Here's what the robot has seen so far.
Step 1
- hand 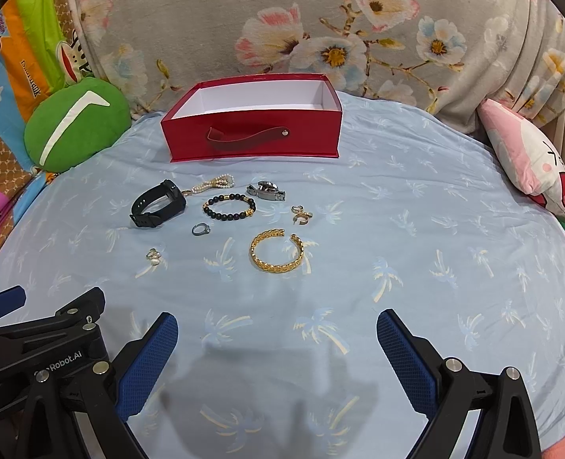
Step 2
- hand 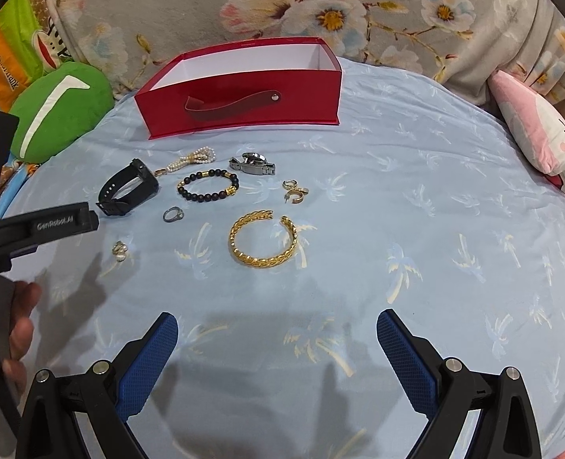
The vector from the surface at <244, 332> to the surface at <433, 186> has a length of 27.2 cm.
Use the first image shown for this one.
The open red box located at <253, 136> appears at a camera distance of 38.2 cm.
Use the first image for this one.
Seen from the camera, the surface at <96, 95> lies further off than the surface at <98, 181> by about 8.0 cm.
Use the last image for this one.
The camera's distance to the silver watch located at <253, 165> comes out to 27.4 cm.
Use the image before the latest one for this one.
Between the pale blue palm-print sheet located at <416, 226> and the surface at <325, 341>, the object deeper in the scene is the pale blue palm-print sheet located at <416, 226>.
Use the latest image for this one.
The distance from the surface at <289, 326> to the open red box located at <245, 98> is 29.5 cm.
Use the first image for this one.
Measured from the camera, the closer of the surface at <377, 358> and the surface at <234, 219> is the surface at <377, 358>.
